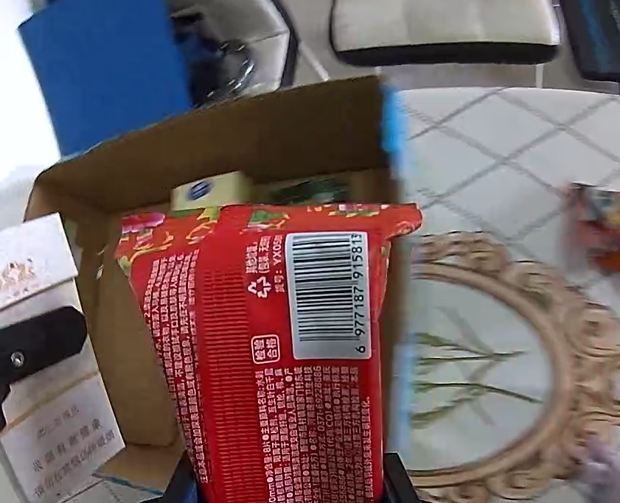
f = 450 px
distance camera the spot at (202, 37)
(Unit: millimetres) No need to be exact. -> 883
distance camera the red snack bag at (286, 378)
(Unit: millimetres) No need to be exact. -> 97
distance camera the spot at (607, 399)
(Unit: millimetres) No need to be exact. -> 261
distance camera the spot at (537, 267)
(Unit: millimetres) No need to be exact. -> 307
